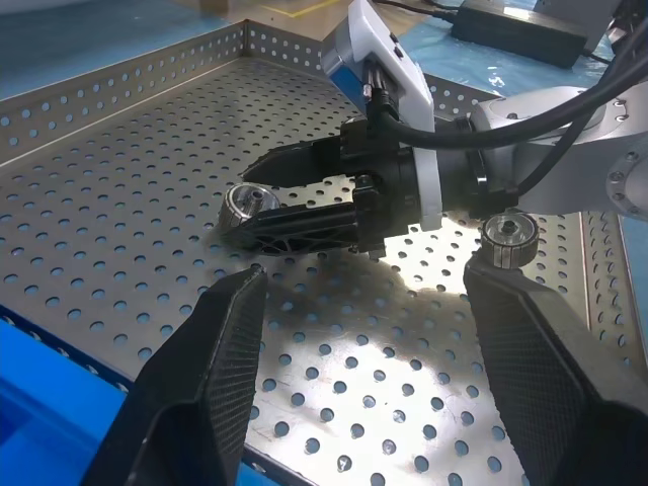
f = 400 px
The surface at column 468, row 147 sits 0.13 m from the camera.
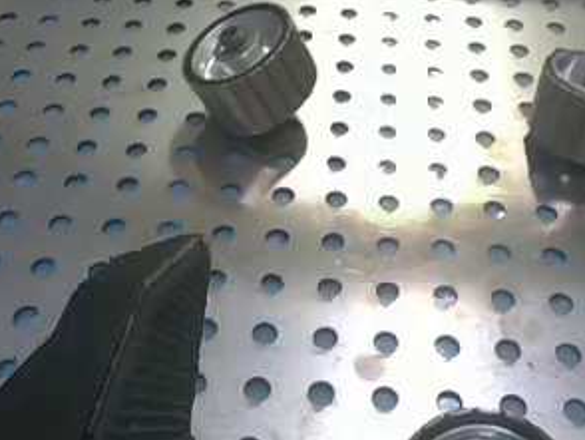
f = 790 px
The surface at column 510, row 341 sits 0.19 m from the camera.
